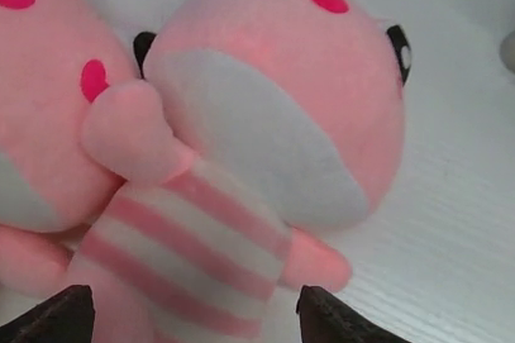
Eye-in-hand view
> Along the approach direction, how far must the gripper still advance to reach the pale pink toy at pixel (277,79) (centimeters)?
Around 6.1 centimetres to go.
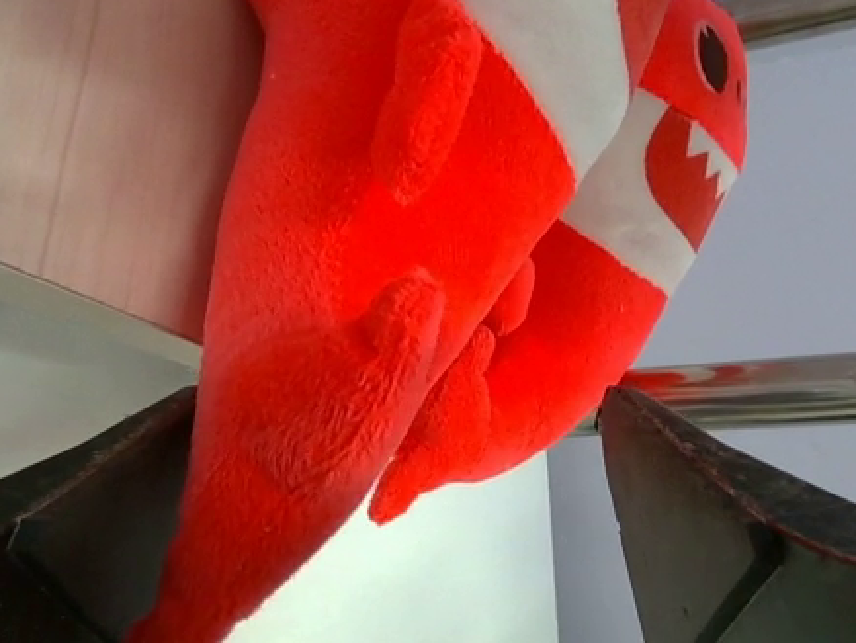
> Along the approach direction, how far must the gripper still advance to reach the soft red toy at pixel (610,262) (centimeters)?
Around 8.8 centimetres to go.
